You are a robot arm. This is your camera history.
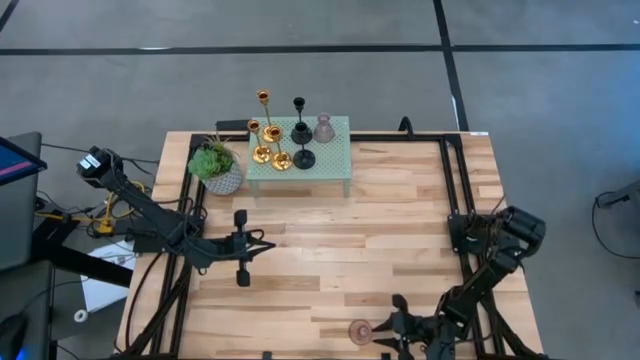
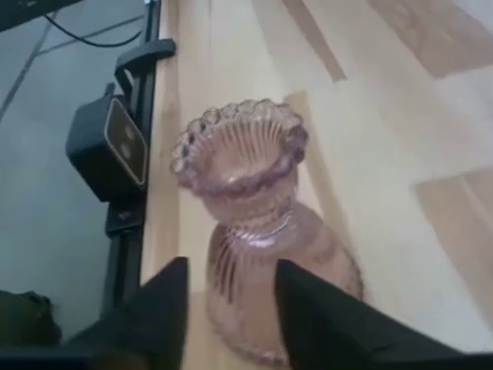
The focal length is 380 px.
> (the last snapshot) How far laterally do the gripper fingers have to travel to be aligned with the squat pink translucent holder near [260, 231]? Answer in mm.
9 mm to the right
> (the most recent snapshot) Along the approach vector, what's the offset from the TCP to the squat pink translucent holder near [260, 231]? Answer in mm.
8 mm
